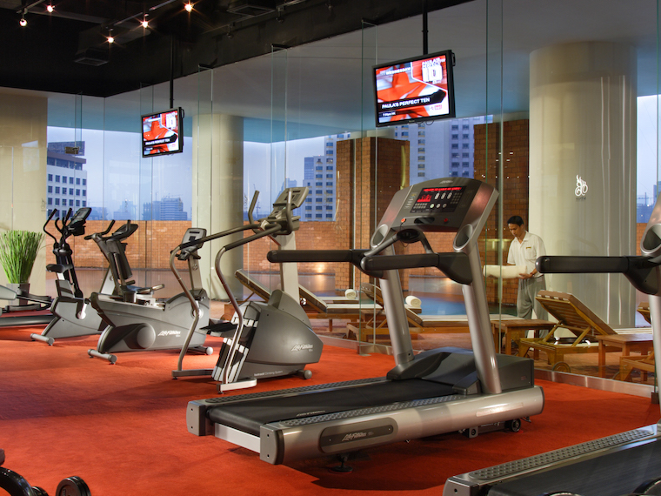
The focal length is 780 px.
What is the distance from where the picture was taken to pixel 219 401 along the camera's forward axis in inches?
159

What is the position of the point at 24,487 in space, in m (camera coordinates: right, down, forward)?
(-0.97, 0.76, 2.51)

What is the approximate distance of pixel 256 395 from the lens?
4.25 metres

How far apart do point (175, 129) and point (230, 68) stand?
102cm

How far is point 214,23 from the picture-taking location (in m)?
9.35

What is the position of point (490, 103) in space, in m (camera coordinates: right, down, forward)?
(1.54, -1.38, 7.48)

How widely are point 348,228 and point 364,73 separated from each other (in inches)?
70.4

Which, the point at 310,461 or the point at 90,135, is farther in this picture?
the point at 90,135

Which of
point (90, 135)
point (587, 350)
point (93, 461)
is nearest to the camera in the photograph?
point (93, 461)

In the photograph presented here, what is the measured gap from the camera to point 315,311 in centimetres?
813

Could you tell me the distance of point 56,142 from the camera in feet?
41.2

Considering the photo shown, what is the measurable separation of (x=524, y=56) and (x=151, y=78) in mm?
5109

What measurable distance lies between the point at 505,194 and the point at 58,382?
459cm

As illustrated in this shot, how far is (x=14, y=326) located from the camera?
29.7 feet

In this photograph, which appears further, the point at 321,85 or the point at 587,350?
the point at 321,85

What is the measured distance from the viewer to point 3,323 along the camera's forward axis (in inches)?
349

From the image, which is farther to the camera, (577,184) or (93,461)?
(577,184)

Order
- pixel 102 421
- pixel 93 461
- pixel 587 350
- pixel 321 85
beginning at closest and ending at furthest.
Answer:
pixel 93 461 < pixel 102 421 < pixel 587 350 < pixel 321 85

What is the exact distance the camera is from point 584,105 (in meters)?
7.21

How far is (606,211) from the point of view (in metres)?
7.07

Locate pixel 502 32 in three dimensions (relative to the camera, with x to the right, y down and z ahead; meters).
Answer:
(1.54, -1.94, 6.99)

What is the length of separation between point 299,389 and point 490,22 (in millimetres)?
3860

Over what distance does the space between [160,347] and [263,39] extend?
371cm
